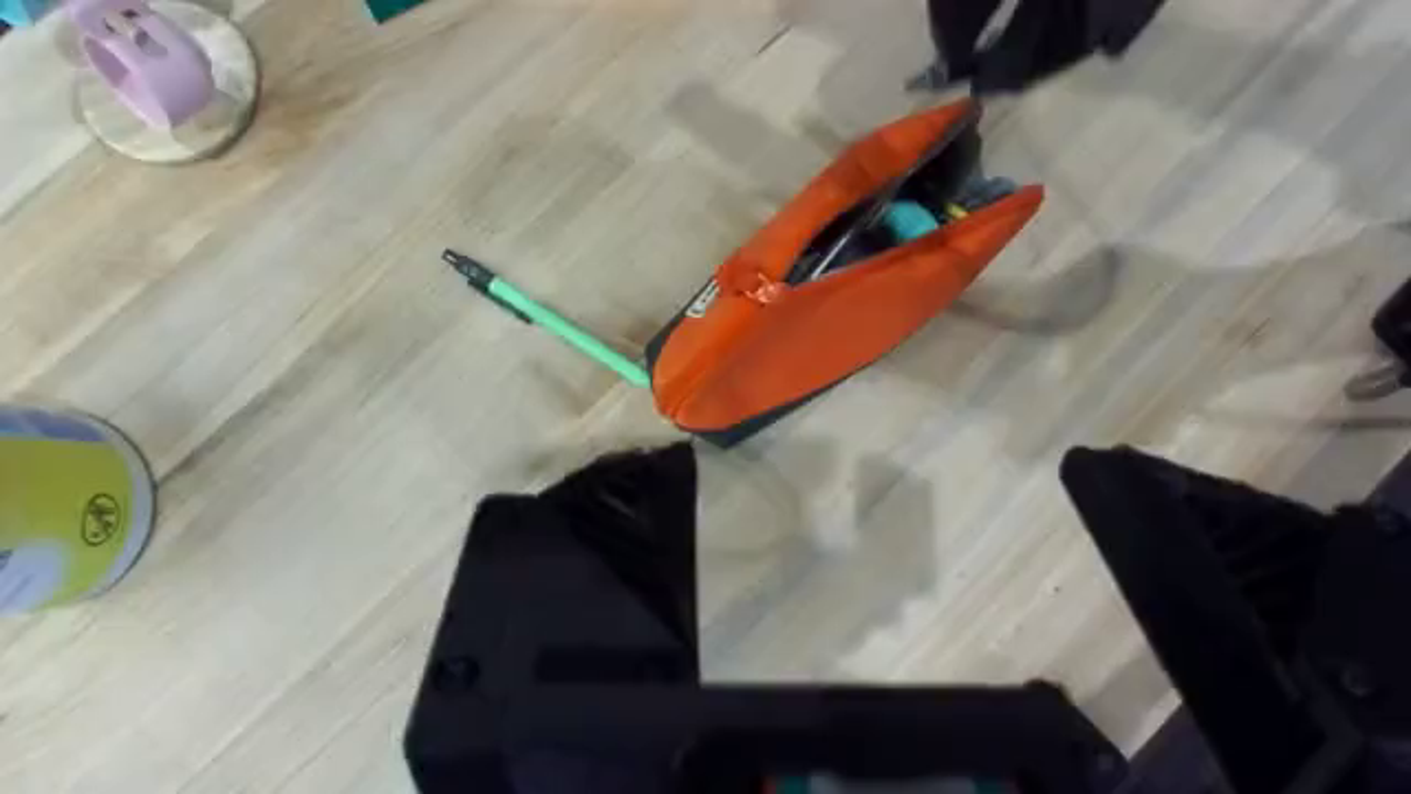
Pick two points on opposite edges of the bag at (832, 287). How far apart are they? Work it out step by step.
Real span ≈ 23.5 cm
Endpoints: (681, 427), (981, 150)
Span in the image = √((981 - 681)² + (427 - 150)²) = 408 px
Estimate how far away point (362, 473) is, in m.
0.458
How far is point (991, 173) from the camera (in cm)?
49.3
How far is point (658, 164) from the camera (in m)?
0.486
